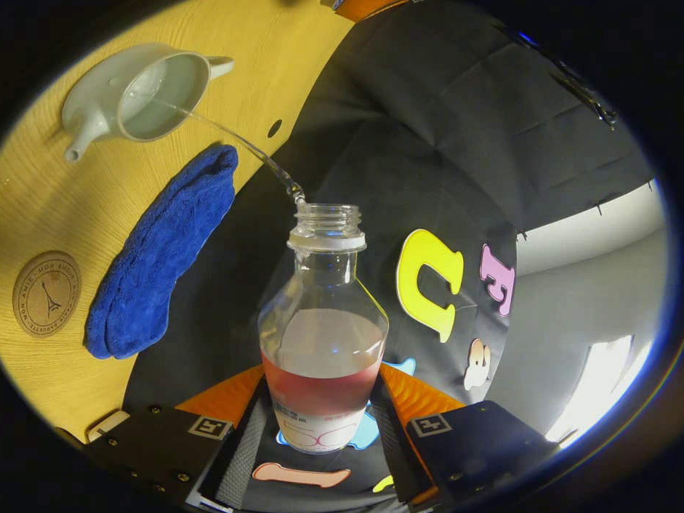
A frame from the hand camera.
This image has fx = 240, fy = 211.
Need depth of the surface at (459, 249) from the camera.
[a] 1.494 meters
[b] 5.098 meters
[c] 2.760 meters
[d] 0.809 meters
d
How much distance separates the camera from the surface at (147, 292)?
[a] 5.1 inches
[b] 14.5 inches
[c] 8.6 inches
c
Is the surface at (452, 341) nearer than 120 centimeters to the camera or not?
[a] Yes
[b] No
a
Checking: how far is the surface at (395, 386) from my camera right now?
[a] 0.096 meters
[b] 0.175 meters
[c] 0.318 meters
a
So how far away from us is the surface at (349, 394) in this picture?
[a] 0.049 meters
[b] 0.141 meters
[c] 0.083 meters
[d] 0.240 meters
c
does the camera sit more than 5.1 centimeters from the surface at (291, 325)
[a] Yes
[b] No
a
